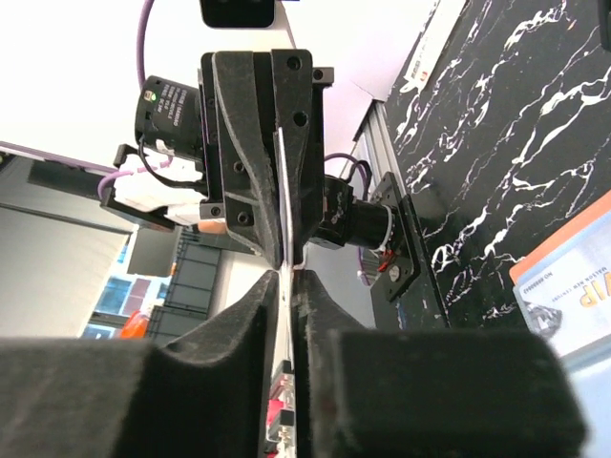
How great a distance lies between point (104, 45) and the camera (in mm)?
602

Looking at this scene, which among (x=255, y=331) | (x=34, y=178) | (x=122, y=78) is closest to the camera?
(x=255, y=331)

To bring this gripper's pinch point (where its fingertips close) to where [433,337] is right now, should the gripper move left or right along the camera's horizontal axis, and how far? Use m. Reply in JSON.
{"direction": "right", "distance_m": 0.020}

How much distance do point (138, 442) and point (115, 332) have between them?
3054 millimetres

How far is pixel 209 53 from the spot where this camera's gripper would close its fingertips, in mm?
133

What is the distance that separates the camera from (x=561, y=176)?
0.269 metres

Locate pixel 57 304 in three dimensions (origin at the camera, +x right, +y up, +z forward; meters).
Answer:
(-1.809, -0.526, 2.706)

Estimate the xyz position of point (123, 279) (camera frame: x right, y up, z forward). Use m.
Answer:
(-1.395, -0.355, 2.854)

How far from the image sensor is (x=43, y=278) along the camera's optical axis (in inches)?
108.74

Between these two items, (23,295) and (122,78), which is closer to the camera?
(122,78)

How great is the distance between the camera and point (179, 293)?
2633 mm

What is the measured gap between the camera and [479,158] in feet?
1.201

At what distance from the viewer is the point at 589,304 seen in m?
0.214

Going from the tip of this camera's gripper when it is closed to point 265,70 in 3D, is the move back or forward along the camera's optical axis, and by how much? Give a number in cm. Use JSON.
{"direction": "forward", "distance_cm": 5.4}

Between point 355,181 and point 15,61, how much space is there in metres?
0.615

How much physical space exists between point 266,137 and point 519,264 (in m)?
0.213

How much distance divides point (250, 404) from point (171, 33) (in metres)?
0.677

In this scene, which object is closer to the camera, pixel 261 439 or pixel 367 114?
pixel 261 439

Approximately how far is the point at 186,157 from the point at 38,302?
3.062 meters

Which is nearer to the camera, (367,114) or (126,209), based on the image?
(126,209)

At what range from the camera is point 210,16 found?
20.7 cm

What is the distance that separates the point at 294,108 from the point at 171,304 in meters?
2.623

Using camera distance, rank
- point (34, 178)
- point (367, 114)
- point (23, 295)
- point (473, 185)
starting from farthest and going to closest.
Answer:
point (23, 295) → point (34, 178) → point (367, 114) → point (473, 185)

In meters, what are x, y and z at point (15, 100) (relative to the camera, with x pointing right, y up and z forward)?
(-0.525, 0.239, 0.672)

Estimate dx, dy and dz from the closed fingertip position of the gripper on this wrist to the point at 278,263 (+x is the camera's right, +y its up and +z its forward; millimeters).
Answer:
(-4, 4, 8)

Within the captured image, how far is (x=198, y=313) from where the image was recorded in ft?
8.528

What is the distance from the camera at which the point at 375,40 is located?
2.016 ft
